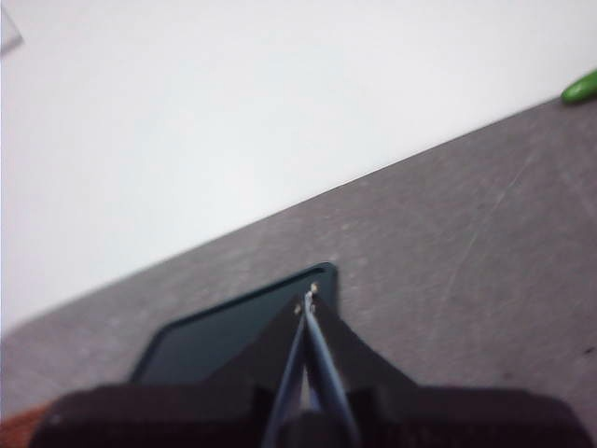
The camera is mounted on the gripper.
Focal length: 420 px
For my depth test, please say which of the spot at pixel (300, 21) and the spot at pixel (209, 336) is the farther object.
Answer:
spot at pixel (300, 21)
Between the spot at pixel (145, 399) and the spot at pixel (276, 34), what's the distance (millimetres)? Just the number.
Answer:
732
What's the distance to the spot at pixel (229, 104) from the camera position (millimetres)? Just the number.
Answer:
755
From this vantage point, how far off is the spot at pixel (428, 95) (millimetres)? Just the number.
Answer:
724
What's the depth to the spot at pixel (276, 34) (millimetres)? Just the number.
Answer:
704
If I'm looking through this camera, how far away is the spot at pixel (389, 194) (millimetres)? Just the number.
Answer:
647
